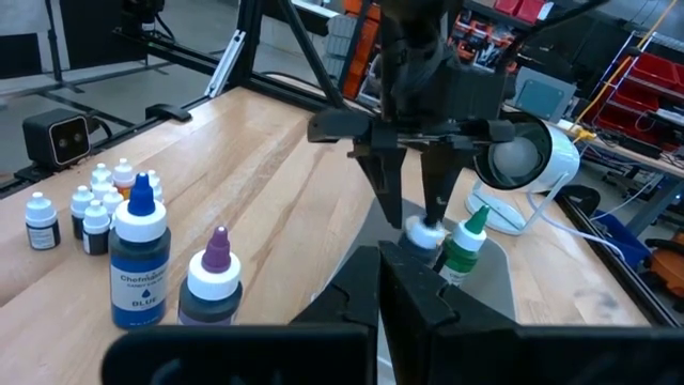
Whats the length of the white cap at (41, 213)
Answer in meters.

I'd guess 0.026 m.

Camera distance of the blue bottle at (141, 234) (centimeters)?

About 20.4 cm from the camera.

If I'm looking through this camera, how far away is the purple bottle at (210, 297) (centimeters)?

The camera is 18.6 cm from the purple bottle at (210, 297).

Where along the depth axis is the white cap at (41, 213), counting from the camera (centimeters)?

I'd estimate 25.9 cm.

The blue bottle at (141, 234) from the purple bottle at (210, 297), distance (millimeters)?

Approximately 60 mm.

